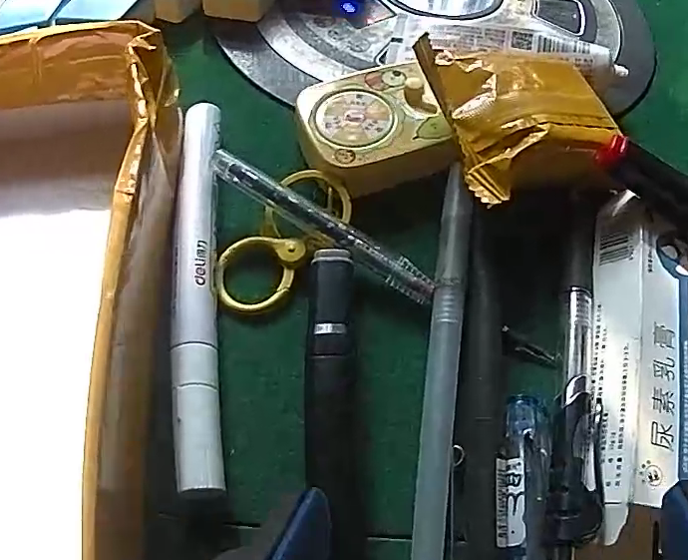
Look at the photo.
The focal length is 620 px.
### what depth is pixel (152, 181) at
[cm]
17.7 centimetres

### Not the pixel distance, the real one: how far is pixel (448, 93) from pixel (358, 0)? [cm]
11.9 centimetres

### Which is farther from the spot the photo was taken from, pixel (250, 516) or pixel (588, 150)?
pixel (588, 150)

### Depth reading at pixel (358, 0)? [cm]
28.5 centimetres

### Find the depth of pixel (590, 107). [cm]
20.8 centimetres

